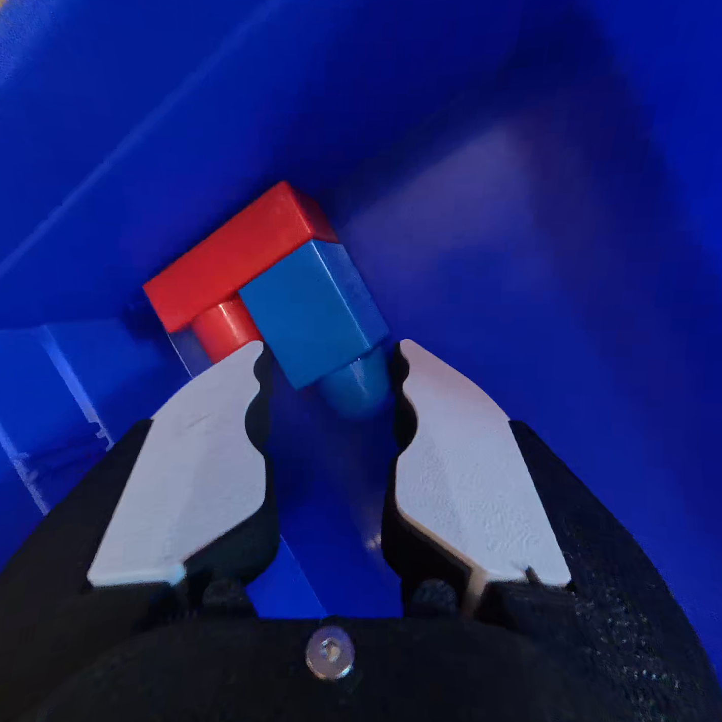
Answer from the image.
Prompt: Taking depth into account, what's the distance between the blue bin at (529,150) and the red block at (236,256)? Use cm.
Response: Roughly 10 centimeters in a straight line.

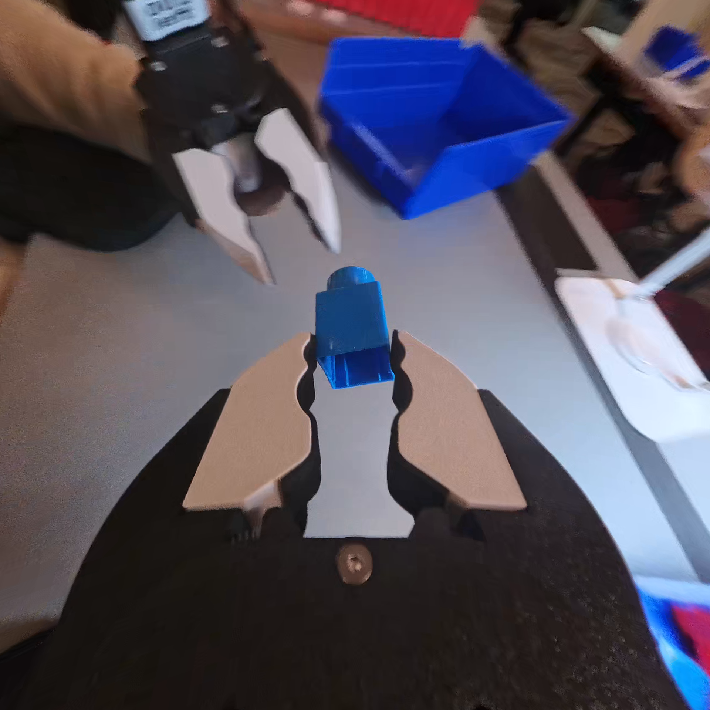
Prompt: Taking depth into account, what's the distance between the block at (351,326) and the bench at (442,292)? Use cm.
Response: Roughly 26 centimeters in a straight line.

